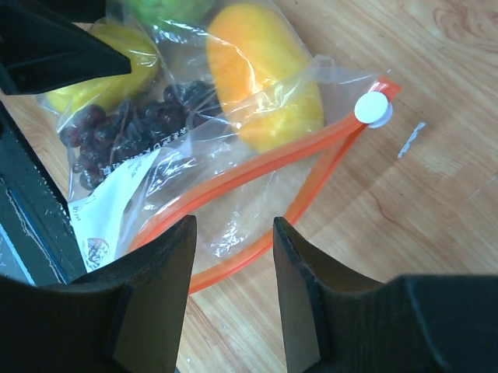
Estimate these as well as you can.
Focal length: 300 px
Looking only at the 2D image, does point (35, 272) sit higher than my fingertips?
no

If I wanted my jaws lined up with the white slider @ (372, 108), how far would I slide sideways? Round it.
7 centimeters right

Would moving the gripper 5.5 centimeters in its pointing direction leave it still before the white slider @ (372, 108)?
no

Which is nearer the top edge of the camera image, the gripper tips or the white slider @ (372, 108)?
the white slider @ (372, 108)

